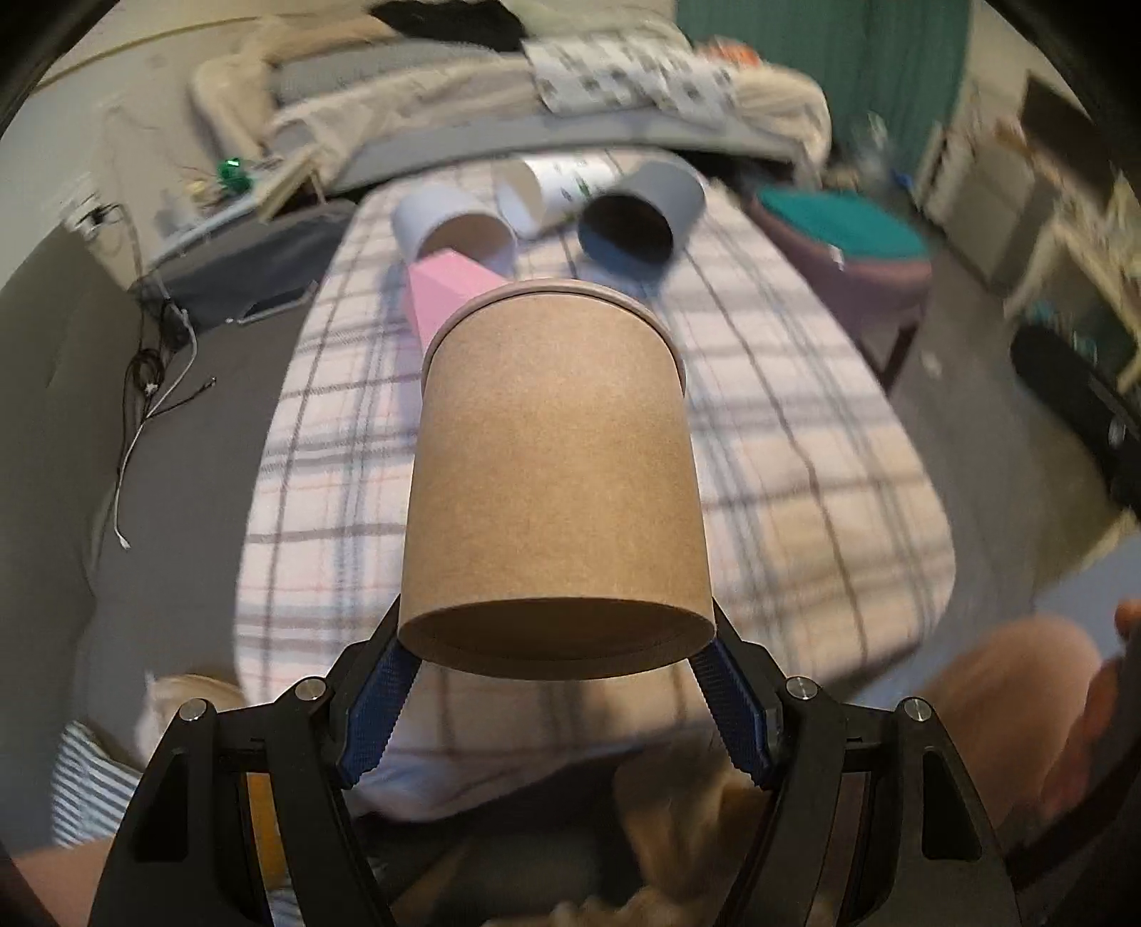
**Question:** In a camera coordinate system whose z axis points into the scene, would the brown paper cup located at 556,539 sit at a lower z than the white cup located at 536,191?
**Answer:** Yes

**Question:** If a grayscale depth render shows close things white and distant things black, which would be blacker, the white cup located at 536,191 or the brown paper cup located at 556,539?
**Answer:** The white cup

